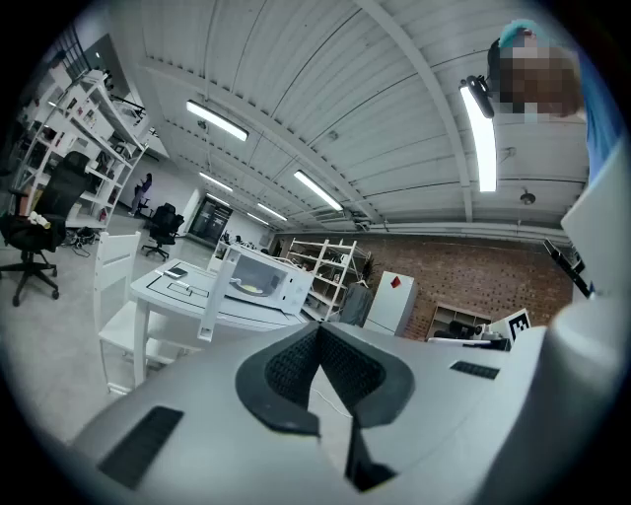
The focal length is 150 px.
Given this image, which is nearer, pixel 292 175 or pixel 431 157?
pixel 431 157

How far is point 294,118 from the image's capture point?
1669mm

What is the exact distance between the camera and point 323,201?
373.7cm

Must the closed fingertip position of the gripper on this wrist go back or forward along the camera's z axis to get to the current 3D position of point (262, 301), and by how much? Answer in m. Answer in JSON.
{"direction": "forward", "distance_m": 0.604}

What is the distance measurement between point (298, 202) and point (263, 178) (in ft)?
3.831

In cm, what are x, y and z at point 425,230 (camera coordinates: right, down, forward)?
(198.2, -37.6, 234.2)

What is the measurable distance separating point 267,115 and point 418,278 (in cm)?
365.3

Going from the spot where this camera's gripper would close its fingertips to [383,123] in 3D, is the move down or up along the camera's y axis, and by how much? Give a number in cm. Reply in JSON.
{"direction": "up", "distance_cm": 154.2}

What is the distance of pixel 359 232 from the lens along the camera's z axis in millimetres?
3801

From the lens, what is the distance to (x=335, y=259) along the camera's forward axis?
3.427 metres

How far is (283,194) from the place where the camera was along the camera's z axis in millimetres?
3892

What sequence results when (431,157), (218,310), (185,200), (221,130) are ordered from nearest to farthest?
(218,310) → (431,157) → (221,130) → (185,200)

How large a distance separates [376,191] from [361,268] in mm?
1652

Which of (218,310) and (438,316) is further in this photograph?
(438,316)

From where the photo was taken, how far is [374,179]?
231.0cm

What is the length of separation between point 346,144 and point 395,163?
29.91 inches

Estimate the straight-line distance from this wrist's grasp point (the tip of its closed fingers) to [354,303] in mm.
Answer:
2746

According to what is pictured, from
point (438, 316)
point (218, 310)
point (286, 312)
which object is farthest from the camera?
point (438, 316)

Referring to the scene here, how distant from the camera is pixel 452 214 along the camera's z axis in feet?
6.991

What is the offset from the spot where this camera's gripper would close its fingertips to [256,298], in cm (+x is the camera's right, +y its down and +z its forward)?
(-30.7, 18.5, 58.7)

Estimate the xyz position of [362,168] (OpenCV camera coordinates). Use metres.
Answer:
(0.746, -1.350, 2.183)

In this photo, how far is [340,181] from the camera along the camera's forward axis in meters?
2.579

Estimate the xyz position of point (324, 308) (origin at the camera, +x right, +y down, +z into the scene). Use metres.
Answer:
(0.200, 1.372, 3.411)

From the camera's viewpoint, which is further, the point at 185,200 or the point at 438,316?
the point at 185,200

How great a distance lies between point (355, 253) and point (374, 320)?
146.6 centimetres

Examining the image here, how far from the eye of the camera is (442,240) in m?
2.250

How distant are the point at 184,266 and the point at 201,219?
14.497ft
